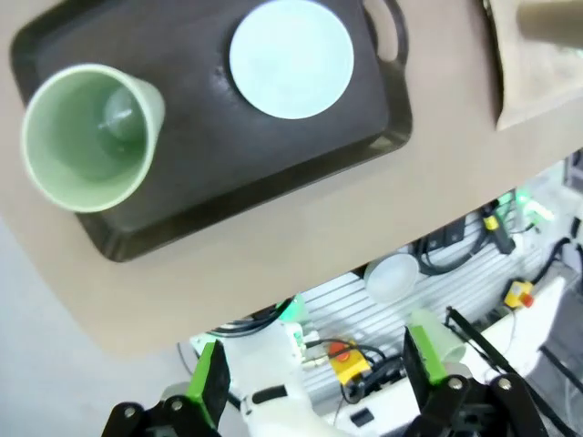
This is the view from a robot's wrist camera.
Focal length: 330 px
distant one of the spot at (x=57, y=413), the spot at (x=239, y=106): The spot at (x=57, y=413).
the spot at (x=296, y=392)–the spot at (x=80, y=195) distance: 44.6 centimeters.
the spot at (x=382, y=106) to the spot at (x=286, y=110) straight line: 14.3 centimeters.
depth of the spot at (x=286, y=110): 29.1 centimeters.
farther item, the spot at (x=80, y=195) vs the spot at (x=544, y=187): The spot at (x=544, y=187).
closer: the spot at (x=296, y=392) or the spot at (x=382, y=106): The spot at (x=382, y=106).
